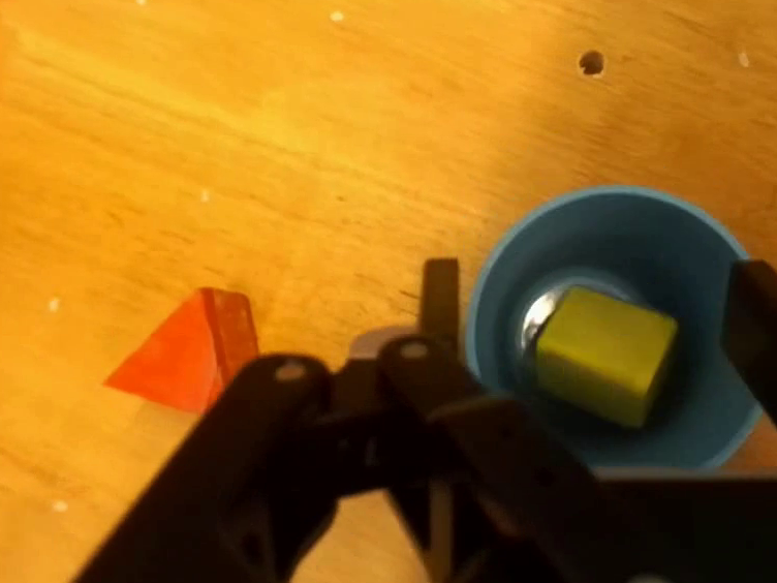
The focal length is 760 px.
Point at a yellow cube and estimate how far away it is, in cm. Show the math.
Pixel: (604, 339)
Edges: (583, 407), (619, 299)
Apparent size = sqrt((619 - 583)^2 + (407 - 299)^2) = 114 px
Real size: about 3.4 cm
Depth = focal length * real size / apparent size = 760 * 3.4 / 114 = 22.7 cm
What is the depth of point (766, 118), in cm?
28.3
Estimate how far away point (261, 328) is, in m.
0.300
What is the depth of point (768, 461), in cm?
26.3
